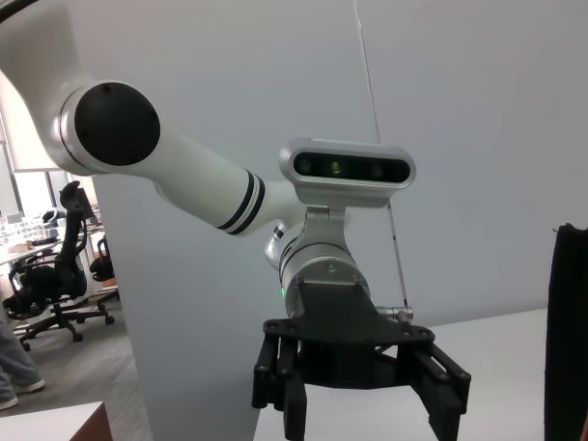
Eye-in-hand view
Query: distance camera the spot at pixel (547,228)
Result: ~77.5cm
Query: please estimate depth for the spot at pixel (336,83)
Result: ~75.5cm
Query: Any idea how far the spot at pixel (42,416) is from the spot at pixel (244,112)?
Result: ~84.6cm
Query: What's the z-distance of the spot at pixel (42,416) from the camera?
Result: ~122.5cm
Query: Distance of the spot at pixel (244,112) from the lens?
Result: ~76.6cm
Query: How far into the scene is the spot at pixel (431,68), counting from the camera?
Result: ~74.9cm
